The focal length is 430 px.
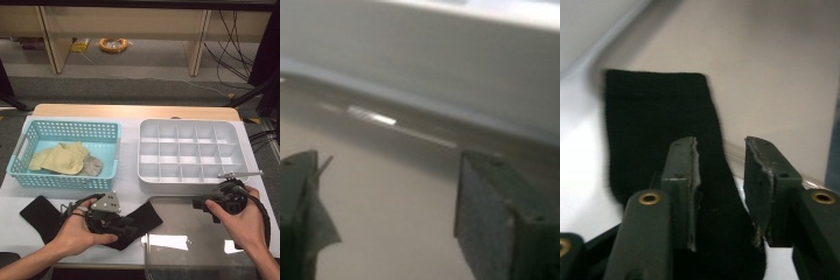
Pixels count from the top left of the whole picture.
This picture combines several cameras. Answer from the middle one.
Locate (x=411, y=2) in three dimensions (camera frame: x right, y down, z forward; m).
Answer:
(-0.003, -0.036, 0.117)

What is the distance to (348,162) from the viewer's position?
187 millimetres

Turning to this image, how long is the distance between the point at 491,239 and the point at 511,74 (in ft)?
0.214

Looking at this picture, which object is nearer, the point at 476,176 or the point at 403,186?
the point at 476,176

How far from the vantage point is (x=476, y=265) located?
0.304 ft

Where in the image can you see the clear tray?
(397, 142)

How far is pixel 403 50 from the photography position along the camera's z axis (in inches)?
5.87

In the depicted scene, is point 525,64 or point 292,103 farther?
point 292,103

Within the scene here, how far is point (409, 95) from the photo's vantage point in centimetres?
19.1

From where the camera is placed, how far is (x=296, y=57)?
0.212 meters

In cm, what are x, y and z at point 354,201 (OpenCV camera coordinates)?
(-2.8, 2.6, 17.9)

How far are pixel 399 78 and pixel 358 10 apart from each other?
1.96 inches

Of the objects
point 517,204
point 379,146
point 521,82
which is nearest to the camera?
point 517,204

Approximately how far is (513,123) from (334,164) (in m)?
0.077

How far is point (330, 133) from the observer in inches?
7.70

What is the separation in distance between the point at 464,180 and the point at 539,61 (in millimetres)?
43

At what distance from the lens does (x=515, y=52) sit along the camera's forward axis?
0.398 feet

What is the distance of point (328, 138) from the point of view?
0.194 m
